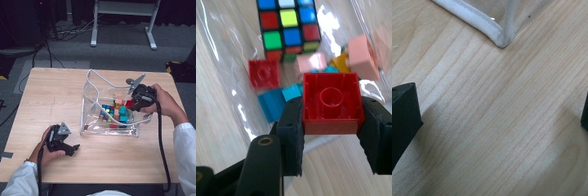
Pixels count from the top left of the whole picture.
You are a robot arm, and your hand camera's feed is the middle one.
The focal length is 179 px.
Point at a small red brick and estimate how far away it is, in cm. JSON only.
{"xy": [263, 73], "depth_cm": 19.6}
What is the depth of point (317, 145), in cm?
21.8
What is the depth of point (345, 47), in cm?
20.8
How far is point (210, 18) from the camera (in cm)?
20.9
